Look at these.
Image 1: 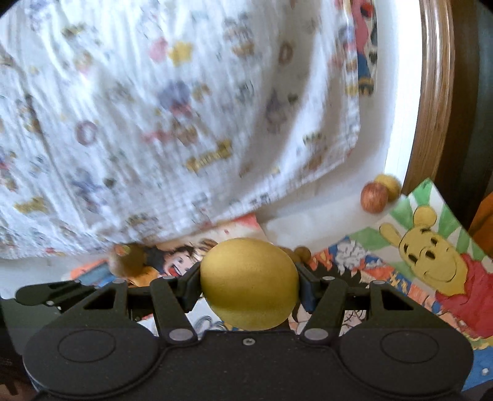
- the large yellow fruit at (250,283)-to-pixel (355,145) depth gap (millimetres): 288
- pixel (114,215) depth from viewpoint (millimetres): 305
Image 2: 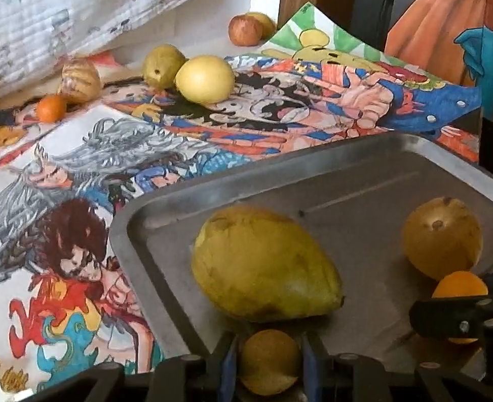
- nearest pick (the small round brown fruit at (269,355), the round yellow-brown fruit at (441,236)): small round brown fruit
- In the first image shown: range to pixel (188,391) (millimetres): 36
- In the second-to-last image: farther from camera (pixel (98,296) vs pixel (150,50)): pixel (150,50)
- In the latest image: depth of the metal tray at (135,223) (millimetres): 225
